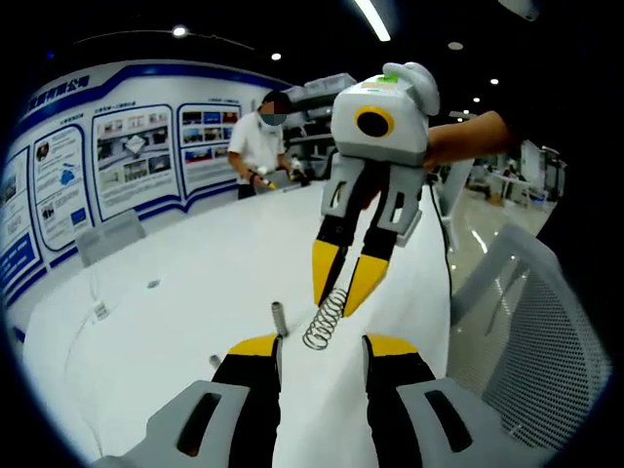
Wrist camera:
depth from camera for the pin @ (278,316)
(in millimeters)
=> About 245 millimeters.
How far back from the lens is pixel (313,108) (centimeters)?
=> Pixel (313,108) sits about 261.1 centimeters away.
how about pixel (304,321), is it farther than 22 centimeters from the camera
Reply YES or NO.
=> YES
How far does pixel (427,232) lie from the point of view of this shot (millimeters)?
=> It's roughly 568 millimeters from the lens.
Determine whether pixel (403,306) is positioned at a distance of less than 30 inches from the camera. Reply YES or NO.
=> YES
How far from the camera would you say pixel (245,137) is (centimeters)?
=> It's 125.9 centimeters away.
